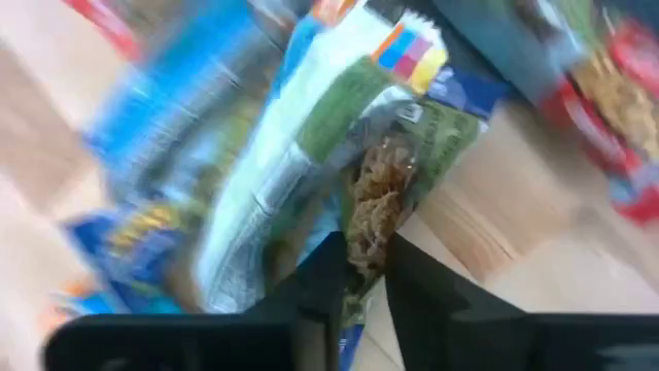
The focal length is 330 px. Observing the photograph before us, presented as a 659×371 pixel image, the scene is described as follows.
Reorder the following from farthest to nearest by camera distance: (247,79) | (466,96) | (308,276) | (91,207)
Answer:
(91,207)
(247,79)
(466,96)
(308,276)

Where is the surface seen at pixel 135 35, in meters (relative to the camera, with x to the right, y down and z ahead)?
(-0.084, -0.066, 0.143)

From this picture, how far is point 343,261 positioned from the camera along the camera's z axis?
3.39 inches

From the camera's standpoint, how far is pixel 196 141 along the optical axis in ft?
0.405

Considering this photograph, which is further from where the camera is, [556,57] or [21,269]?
[21,269]

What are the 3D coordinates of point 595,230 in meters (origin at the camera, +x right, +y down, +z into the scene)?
(0.088, 0.014, 0.110)

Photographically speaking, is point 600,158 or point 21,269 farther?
point 21,269

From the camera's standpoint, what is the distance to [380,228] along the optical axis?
0.313ft

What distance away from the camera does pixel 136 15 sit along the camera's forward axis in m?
0.144

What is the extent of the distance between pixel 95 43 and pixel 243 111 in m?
0.089

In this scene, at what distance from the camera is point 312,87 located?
9.3 centimetres

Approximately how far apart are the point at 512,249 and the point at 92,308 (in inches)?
6.43

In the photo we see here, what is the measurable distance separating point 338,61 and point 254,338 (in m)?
0.076

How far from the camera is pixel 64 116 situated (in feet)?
0.516

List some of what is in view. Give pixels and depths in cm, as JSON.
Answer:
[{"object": "green-wrapped bar", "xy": [396, 155], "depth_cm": 9.5}, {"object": "wrapper", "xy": [368, 232], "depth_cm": 9.6}]

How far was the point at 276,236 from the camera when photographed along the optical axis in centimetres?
11.3

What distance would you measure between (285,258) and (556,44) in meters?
0.103

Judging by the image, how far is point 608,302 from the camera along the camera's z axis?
111 mm
